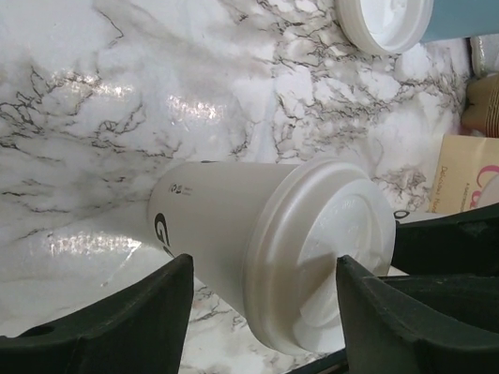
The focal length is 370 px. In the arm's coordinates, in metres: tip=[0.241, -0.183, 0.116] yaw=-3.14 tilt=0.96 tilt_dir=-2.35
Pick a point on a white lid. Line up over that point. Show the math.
White lid: at (385, 21)
Spot straight below the gripper: (264, 263)
Error right in the image ~ 0.206 m
Error up in the image ~ 0.138 m
Image right, in the arm's axes = (cos(yaw), sin(yaw)) = (cos(-3.14), sin(-3.14)) = (-1.000, -0.002)
Image up, in the arm's axes = (-sin(yaw), cos(yaw)) = (0.002, -1.000)
Move = error right * image right + error up * image up = 0.206 * (-1.000, -0.002) + 0.138 * (0.002, -1.000) = (-0.206, -0.138) m
New position = tip + move = (0.241, -0.183) + (-0.206, -0.138) = (0.035, -0.321) m
Length of the move = sqrt((-0.206)**2 + (-0.138)**2) = 0.248 m
Lined up before moving (within 0.02 m)? 0.248 >= 0.02, so no
